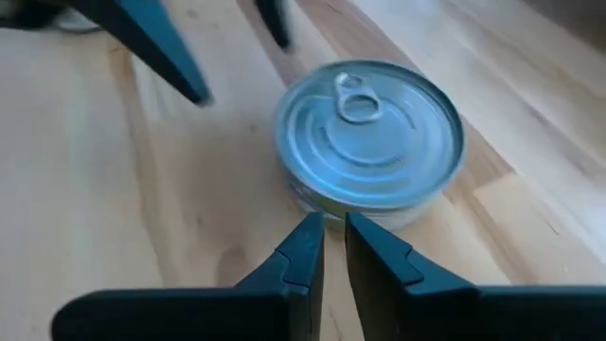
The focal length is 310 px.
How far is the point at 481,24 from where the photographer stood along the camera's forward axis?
23.1 centimetres

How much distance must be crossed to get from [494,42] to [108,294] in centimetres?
26.4

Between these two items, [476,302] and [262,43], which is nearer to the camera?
[476,302]

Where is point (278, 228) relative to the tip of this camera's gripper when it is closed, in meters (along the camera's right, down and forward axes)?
(-0.025, 0.009, 0.037)

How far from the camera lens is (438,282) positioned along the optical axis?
0.198ft

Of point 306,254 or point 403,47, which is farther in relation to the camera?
point 403,47

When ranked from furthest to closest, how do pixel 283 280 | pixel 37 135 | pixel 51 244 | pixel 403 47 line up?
pixel 403 47 > pixel 37 135 > pixel 51 244 > pixel 283 280

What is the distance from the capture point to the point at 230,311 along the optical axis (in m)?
0.04

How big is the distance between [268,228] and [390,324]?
0.294ft

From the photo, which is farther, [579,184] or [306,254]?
[579,184]

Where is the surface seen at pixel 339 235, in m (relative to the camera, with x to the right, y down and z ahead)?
(0.014, 0.030, 0.145)

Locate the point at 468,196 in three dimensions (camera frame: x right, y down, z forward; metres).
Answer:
(0.080, 0.013, 0.155)

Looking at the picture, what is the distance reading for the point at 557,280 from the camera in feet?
0.44

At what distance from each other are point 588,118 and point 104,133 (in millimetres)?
285

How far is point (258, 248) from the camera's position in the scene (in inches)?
5.57

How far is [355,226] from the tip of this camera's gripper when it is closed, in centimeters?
1.8

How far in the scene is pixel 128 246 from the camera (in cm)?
14.2

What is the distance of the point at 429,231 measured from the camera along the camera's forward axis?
0.14 m

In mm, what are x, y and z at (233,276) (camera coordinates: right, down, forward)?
(-33, 46, 135)

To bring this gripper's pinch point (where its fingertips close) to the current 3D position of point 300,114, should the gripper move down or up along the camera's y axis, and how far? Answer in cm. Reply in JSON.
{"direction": "up", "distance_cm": 4.5}

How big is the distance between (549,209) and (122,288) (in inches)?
7.98

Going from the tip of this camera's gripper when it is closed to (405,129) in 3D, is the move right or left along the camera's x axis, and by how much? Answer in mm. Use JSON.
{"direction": "right", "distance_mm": 32}

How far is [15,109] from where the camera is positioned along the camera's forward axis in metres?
0.19

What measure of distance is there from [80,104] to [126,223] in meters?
0.10

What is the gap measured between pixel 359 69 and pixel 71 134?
0.17 meters

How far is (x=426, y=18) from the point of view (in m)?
0.23

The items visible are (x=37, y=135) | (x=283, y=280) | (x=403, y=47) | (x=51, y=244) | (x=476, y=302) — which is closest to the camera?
(x=476, y=302)
